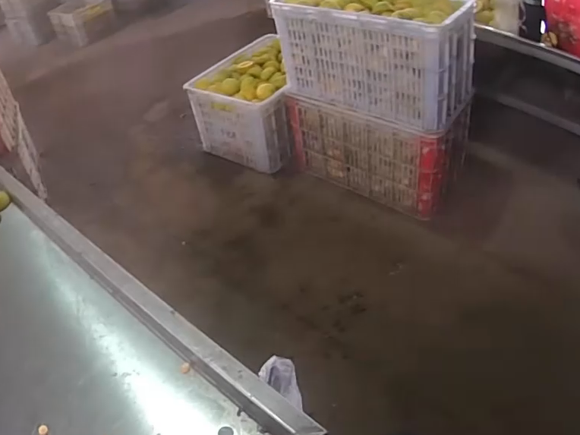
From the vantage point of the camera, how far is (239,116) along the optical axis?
4.593 feet

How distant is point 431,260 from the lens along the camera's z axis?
1.101 metres

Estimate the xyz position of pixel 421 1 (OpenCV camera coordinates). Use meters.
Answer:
(0.359, -0.515, 1.036)

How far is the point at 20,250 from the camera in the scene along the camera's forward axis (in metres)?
0.764

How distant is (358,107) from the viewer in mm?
1206

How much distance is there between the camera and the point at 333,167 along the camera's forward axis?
1.377 metres

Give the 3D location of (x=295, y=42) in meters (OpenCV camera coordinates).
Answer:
(0.035, -0.458, 1.182)

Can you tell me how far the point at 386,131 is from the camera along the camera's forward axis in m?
1.170

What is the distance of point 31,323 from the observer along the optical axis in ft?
2.074

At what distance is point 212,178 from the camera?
5.144ft

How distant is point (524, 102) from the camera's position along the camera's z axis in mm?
1611

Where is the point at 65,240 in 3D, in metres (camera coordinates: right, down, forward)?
(-0.379, 0.038, 0.728)
